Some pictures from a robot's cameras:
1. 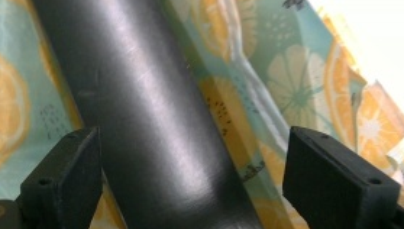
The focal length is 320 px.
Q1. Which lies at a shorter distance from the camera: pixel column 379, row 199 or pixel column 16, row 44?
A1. pixel column 379, row 199

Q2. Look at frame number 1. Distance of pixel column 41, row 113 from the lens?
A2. about 12.1 centimeters

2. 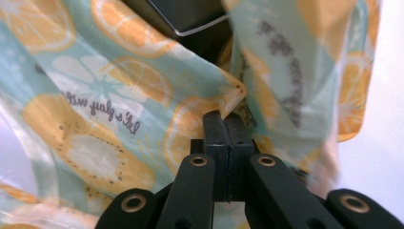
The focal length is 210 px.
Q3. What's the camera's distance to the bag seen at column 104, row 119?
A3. about 11.6 centimeters

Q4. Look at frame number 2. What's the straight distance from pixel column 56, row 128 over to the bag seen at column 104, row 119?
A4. about 3.5 centimeters

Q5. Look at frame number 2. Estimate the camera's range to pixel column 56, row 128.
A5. about 12.4 centimeters

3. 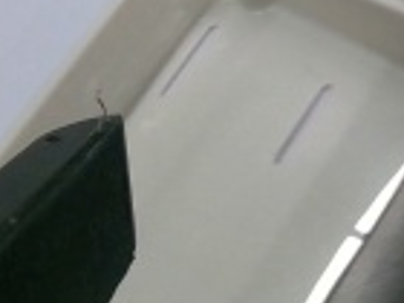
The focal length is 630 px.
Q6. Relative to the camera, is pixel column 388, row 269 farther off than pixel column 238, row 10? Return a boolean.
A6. false

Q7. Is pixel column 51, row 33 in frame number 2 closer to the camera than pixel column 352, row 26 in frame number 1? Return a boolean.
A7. true

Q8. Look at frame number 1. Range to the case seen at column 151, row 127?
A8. about 12.1 centimeters

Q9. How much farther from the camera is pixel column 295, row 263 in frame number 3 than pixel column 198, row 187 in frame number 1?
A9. 8.9 centimeters

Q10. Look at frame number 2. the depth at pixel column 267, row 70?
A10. about 9.5 centimeters

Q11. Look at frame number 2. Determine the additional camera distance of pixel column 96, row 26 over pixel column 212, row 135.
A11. about 3.1 centimeters

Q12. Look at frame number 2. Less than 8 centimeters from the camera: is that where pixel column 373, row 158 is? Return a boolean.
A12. false

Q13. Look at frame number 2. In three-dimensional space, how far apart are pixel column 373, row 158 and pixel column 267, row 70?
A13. about 12.6 centimeters

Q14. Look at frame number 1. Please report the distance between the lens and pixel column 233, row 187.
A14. about 12.5 centimeters

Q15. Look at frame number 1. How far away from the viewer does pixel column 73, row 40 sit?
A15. about 12.2 centimeters

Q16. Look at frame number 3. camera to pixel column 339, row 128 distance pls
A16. about 21.9 centimeters

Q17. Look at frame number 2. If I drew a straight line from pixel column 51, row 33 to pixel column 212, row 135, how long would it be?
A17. about 9.8 centimeters

